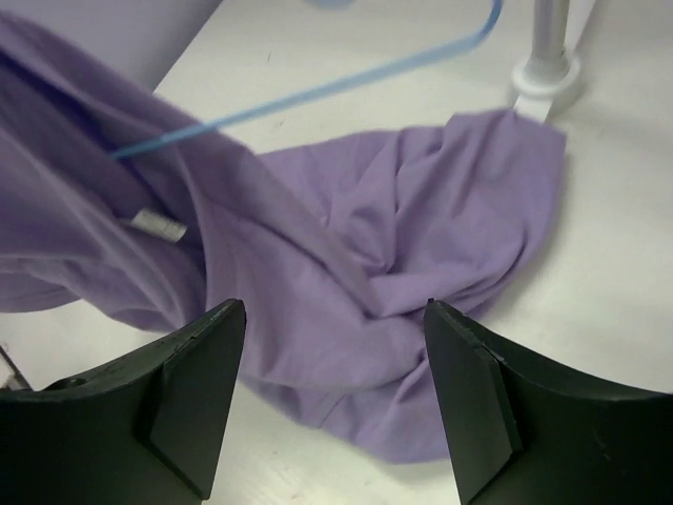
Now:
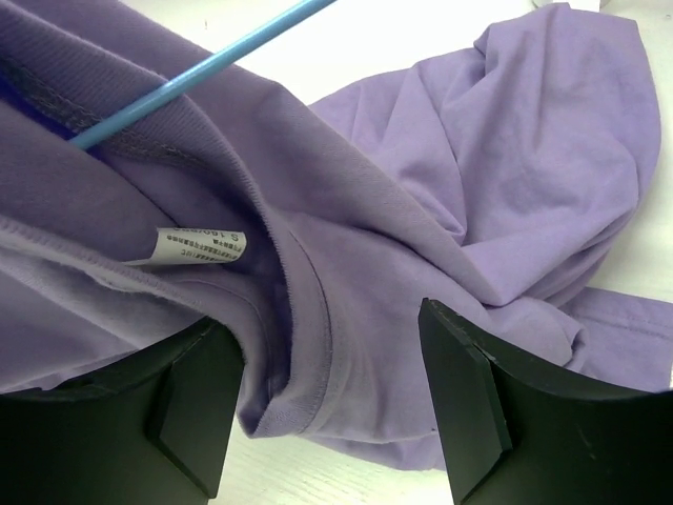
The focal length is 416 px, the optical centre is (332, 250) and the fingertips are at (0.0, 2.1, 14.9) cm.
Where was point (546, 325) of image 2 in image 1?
[401, 337]
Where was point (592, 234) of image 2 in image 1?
[462, 286]
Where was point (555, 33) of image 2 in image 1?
[497, 132]
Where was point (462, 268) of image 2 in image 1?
[353, 284]
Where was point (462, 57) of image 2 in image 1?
[431, 133]
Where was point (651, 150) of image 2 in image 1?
[537, 235]
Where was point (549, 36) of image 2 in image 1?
[490, 134]
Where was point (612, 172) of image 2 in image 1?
[504, 245]
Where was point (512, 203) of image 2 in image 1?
[433, 252]
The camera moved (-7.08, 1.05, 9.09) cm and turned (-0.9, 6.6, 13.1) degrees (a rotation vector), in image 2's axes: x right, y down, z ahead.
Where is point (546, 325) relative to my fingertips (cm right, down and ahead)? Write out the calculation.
In image 1: (401, 337)
Lens distortion: small
Without the rotation = (401, 337) rotated by (0.9, -6.6, -13.1) degrees = (370, 317)
Parallax in x = 370 - 546 = -176 px
Pixels from centre = 370 - 332 = 38 px
Depth = (focal length * move right - pixels from centre * move ahead) / parallax = (416 * (-7.08) - 38 * 9.09) / (-176) = (-2945.28 - 345.42) / (-176) = -3290.7 / (-176) = 18.7 cm
Right of the camera = (x - centre x) * depth / focal length = (546 - 332) * 18.7 / 416 = 9.6 cm
Down from the camera = (y - centre y) * depth / focal length = (325 - 250) * 18.7 / 416 = 3.4 cm
Offset = (right, down, depth) - fingertips = (9.6, 3.4, 18.7) - (0.0, 2.1, 14.9) = (9.6, 1.3, 3.8) cm
Would the fingertips close on that exact spot? no
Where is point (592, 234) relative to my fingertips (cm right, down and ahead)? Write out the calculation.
In image 1: (462, 286)
Lens distortion: small
Without the rotation = (462, 286) rotated by (0.9, -6.6, -13.1) degrees = (415, 254)
Parallax in x = 415 - 592 = -177 px
Pixels from centre = 415 - 332 = 83 px
Depth = (focal length * move right - pixels from centre * move ahead) / parallax = (416 * (-7.08) - 83 * 9.09) / (-177) = (-2945.28 - 754.47) / (-177) = -3699.75 / (-177) = 20.9 cm
Right of the camera ≈ 13.2 cm
Down from the camera ≈ -0.9 cm
Offset = (right, down, depth) - fingertips = (13.2, -0.9, 20.9) - (0.0, 2.1, 14.9) = (13.2, -3.0, 6.0) cm
Would the fingertips close on that exact spot? no
